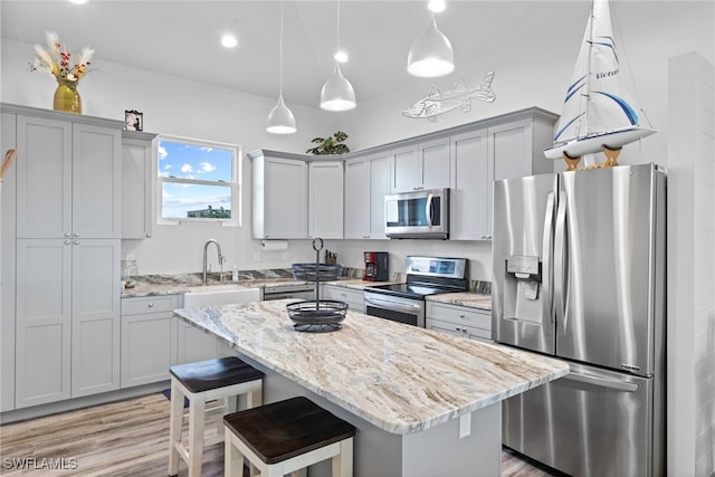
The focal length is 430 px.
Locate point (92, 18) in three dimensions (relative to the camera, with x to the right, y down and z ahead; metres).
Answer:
(-2.22, -1.85, 3.63)

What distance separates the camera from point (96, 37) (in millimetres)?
3809

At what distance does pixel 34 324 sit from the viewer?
10.8 feet

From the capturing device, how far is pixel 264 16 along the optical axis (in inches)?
158

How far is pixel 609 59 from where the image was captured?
8.51ft

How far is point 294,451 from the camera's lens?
4.99ft

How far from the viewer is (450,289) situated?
400 cm

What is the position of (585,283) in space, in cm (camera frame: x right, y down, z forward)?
(126, 25, 240)

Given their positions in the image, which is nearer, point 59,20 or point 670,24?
point 670,24

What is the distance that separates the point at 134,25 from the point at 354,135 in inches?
103

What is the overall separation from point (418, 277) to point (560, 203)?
81.4 inches

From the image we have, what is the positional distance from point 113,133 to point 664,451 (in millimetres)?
4381

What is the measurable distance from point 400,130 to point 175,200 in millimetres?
2543

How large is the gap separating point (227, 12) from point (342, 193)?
2.16 m

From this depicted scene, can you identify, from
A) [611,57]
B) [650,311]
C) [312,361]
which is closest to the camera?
[312,361]

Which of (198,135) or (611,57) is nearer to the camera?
(611,57)

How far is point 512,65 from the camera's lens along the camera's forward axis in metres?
3.76

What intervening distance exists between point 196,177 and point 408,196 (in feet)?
7.69

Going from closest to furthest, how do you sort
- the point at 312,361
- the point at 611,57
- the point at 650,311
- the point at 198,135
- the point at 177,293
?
the point at 312,361, the point at 650,311, the point at 611,57, the point at 177,293, the point at 198,135

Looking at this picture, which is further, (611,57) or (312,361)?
(611,57)

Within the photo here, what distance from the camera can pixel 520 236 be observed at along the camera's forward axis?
276cm

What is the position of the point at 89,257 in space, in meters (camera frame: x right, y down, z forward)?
(-2.18, 0.15, 3.53)

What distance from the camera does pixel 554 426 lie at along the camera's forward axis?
8.33 ft
